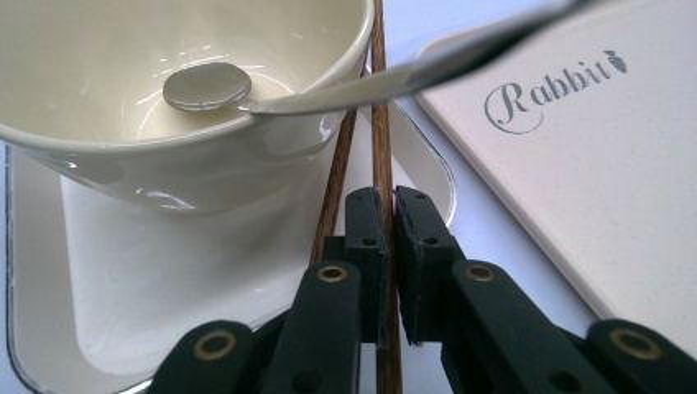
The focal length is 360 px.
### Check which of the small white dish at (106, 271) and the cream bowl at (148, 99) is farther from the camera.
the cream bowl

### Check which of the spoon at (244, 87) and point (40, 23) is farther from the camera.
the spoon at (244, 87)

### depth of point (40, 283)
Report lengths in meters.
0.117m

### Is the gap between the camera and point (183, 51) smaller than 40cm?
yes

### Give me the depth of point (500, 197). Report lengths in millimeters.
147mm

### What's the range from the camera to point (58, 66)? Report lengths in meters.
0.126m

